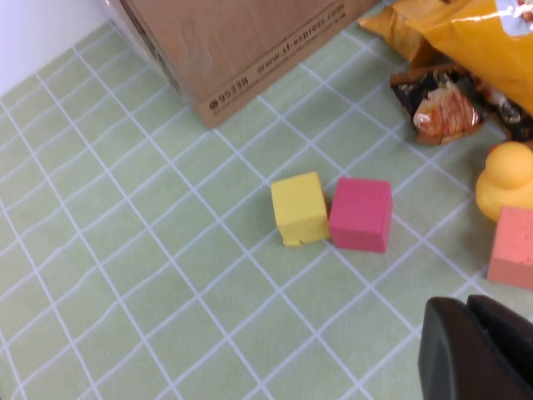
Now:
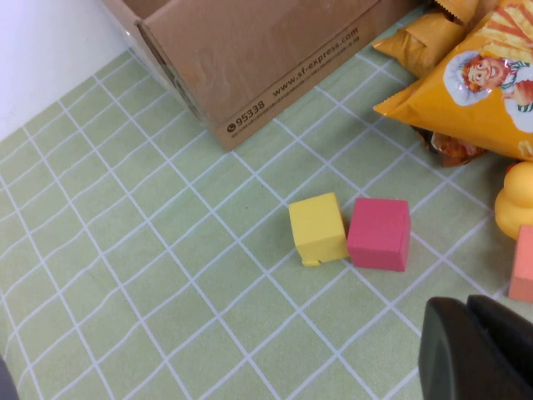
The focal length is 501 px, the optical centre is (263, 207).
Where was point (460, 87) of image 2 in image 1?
moved
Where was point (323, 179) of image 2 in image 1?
[306, 159]
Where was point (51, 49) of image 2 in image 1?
[27, 19]
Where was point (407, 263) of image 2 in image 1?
[388, 244]
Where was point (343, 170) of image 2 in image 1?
[326, 150]
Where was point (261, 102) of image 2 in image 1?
[244, 78]
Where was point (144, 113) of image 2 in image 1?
[124, 88]
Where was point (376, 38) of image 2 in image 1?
[362, 15]
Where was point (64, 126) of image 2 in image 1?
[41, 99]
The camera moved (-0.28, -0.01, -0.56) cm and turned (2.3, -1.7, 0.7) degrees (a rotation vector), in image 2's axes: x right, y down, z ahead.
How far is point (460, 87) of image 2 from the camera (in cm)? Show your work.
Match in image 1: it moved, so can't triangulate
Depth ≈ 31.9 cm
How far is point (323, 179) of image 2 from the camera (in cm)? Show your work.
Match in image 1: (306, 159)
Lens distortion: small
With the camera's turn undone = (306, 159) rotated by (-2.3, 1.7, -0.7) degrees = (320, 179)
Shift in x = 320 - 323 = -3 px, too small to triangulate
Depth ≈ 40.8 cm
